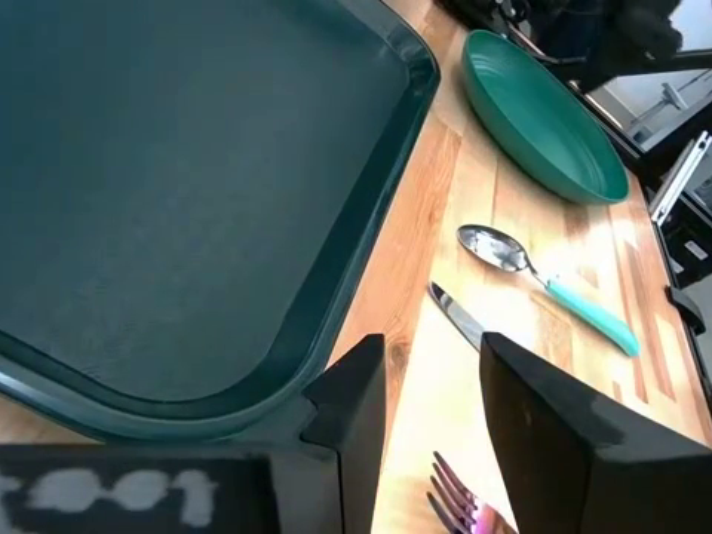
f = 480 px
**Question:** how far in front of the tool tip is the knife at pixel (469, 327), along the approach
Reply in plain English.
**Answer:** 7.2 in ahead.

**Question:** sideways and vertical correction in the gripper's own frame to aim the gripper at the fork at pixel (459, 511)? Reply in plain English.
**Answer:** To line the gripper up with the fork at pixel (459, 511) in its own frame, it should move 0.8 in to the right and 5.2 in down.

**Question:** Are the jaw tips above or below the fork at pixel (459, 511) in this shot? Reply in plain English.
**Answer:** The jaw tips appear above the fork at pixel (459, 511) in the shot.

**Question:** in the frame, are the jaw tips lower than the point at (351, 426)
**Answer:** No.

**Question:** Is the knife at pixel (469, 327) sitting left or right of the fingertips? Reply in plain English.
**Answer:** Confirmed: right.

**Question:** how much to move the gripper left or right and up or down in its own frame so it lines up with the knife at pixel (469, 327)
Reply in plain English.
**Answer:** To line the gripper up with the knife at pixel (469, 327) in its own frame, it should move 1.5 in to the right and 3.3 in down.

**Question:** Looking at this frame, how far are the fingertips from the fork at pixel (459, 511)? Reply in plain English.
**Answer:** 6.1 in away.

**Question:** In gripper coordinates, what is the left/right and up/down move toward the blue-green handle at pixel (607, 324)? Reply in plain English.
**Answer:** Shift 6.6 in to the right and 4.9 in down.

